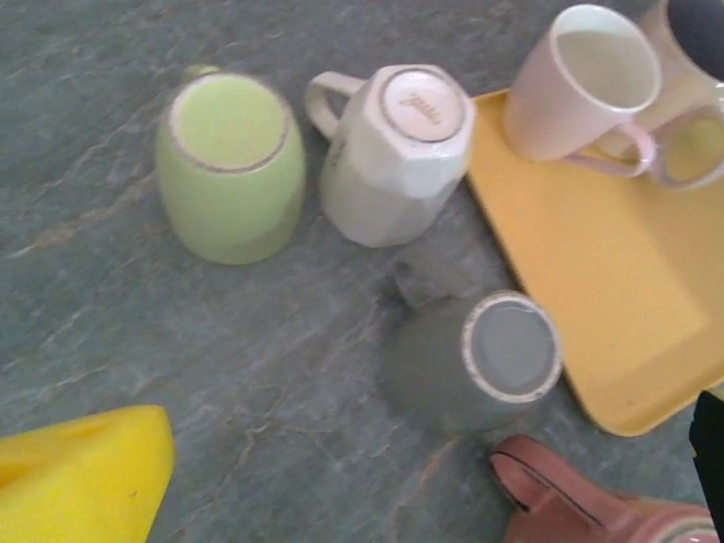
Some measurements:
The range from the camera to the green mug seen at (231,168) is 242 mm.
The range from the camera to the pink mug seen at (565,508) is 271 mm.
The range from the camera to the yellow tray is 413 mm.
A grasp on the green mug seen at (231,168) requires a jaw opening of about 72 mm.
